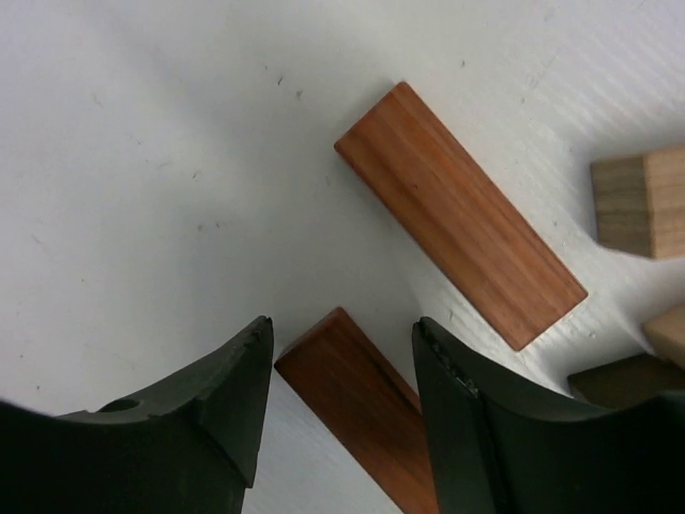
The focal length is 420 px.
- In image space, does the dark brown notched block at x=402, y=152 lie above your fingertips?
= yes
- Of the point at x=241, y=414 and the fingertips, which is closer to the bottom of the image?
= the point at x=241, y=414
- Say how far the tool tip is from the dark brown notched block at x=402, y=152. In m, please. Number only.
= 0.063
